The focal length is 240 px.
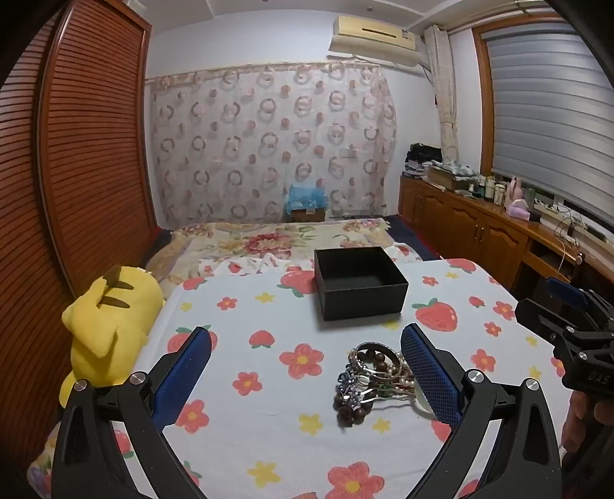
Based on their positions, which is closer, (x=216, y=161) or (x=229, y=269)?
(x=229, y=269)

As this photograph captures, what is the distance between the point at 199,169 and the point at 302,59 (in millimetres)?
1403

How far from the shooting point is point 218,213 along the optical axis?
212.5 centimetres

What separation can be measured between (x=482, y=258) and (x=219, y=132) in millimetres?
2307

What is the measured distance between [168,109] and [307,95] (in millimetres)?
1297

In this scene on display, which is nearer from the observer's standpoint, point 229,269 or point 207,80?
point 229,269

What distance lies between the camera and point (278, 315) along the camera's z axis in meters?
0.36

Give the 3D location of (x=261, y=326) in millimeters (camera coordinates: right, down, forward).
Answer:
(-67, 97, 338)

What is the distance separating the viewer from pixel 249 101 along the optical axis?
1.70m

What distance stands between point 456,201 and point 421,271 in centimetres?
140.9

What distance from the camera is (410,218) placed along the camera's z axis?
2161mm

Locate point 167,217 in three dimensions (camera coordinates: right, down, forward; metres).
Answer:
(-1.406, -0.439, 2.054)

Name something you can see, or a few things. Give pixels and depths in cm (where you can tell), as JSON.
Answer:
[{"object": "wooden wardrobe", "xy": [77, 154]}, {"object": "floral blanket", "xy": [276, 242], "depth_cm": 129.3}, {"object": "yellow plush toy", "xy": [108, 326]}]

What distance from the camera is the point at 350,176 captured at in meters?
2.13

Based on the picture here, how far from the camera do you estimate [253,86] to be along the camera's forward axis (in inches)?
64.20

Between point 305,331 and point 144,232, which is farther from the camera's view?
point 144,232

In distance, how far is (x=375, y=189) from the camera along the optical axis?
7.172 feet

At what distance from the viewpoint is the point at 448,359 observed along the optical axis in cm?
7.3
